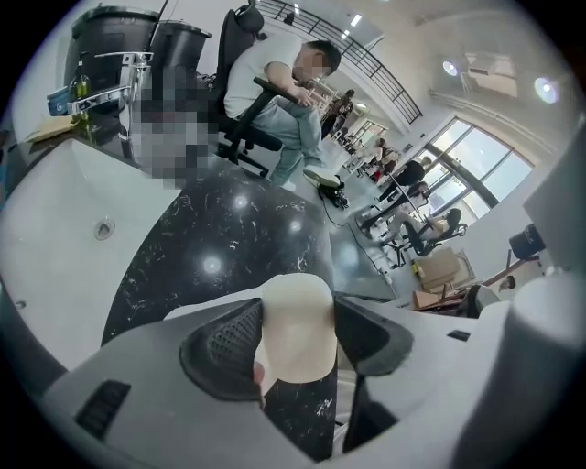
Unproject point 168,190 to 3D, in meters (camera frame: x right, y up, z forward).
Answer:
(-0.194, 0.063, 0.163)

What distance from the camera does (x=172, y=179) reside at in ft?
0.571

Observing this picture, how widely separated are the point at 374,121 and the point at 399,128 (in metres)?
1.093

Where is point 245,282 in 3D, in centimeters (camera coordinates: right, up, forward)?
(-6.3, -6.4, 16.4)

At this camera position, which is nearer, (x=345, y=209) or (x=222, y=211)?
(x=222, y=211)

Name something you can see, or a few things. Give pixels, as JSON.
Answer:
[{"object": "faucet", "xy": [128, 70]}, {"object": "seated person", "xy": [250, 70]}, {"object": "sink basin", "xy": [63, 238]}]

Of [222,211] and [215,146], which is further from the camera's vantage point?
[215,146]

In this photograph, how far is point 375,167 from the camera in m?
4.414

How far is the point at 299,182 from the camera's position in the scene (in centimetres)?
158.9

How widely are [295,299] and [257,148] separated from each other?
1.744 m

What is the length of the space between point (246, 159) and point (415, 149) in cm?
638.3

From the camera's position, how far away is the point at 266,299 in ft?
0.297

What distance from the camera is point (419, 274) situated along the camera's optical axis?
2.034 metres

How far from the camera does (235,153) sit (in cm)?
96.8

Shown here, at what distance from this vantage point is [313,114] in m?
0.776

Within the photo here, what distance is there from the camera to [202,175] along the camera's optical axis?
0.210 meters

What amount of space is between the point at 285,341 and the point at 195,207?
20.1 cm
